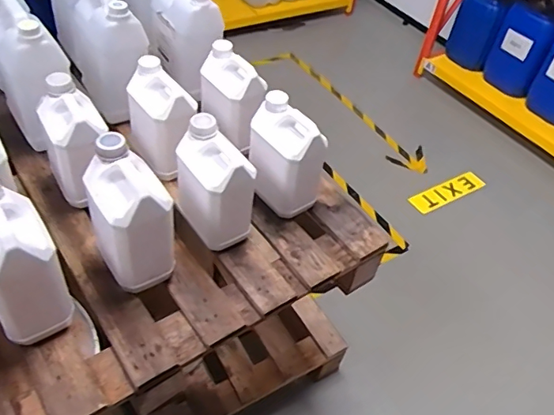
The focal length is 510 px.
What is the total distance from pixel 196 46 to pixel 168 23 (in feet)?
0.295

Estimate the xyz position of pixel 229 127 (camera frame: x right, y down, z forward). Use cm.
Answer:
(-10.9, -18.5, 116.3)

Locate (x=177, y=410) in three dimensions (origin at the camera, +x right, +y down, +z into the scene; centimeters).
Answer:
(-27.2, 55.5, 137.4)

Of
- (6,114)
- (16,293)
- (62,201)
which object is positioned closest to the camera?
(16,293)

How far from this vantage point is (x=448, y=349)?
1534 millimetres

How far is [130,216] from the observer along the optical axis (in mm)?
779

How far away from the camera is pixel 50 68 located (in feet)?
3.508

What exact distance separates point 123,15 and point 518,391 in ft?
4.734

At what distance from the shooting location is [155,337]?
35.01 inches

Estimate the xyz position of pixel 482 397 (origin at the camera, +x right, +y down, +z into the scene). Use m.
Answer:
(0.591, 0.547, 1.470)

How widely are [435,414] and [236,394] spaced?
58.3 cm

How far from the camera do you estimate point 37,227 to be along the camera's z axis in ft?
2.511

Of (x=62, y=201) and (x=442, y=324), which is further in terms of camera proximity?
(x=442, y=324)

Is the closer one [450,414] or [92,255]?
[92,255]

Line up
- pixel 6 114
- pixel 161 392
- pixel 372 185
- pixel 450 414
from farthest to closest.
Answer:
pixel 372 185, pixel 450 414, pixel 6 114, pixel 161 392

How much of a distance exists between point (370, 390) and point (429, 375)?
0.183 metres

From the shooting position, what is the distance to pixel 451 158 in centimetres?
252.4

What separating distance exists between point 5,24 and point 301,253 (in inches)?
32.36

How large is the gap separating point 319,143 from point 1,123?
0.803 m

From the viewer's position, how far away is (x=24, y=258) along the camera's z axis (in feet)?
2.331

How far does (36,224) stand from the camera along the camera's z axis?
30.25 inches

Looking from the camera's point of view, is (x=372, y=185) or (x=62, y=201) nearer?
(x=62, y=201)

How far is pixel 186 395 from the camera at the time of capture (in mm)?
1390
